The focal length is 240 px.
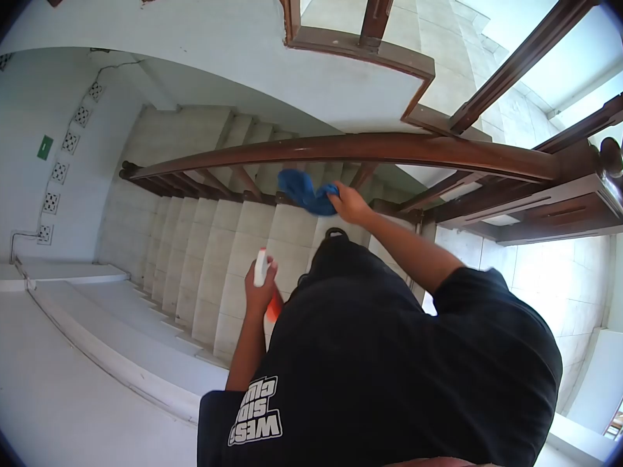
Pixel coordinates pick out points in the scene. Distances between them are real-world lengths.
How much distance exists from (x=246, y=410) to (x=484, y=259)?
4.393 ft

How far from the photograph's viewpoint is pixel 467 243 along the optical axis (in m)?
1.069

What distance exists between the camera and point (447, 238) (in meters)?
1.092

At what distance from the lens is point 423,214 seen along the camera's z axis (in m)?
1.221

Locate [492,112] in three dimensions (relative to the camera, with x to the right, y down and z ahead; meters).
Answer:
(0.854, -0.576, 0.782)

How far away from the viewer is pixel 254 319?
0.508 metres

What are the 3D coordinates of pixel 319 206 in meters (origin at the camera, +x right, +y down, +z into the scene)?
(0.021, -0.069, 0.607)

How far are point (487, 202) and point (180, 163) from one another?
1828mm

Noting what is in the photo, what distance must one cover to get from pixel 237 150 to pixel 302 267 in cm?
81.6

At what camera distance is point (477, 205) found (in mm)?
808

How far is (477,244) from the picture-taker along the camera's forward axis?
1072 millimetres

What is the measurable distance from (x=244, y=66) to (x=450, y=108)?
0.606 metres

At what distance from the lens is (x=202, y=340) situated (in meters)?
1.745

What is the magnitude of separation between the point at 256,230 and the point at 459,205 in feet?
4.330

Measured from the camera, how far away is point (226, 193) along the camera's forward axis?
5.859 ft

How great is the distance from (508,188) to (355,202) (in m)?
0.623

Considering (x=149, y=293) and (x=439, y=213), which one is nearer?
(x=439, y=213)

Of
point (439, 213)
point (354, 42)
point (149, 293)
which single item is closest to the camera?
point (354, 42)

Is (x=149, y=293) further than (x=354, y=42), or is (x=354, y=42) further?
(x=149, y=293)

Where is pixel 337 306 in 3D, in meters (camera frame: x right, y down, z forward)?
(0.040, 0.109, 0.348)

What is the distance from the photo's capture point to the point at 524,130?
1.186 meters

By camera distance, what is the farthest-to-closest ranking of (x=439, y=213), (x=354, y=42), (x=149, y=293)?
1. (x=149, y=293)
2. (x=439, y=213)
3. (x=354, y=42)
